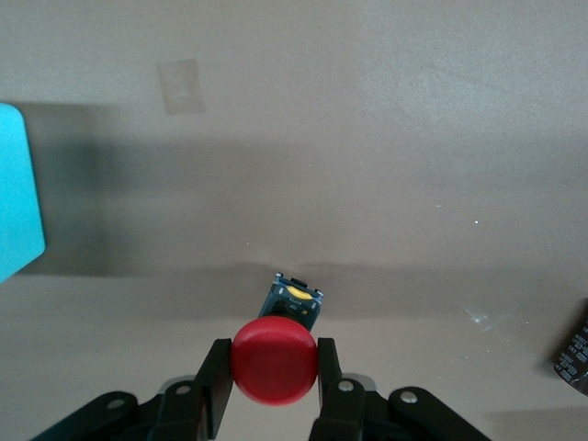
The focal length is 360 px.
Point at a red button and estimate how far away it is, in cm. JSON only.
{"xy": [274, 363], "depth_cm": 14.6}
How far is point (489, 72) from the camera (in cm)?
20.5
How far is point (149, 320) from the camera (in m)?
0.25
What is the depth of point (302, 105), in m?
0.21
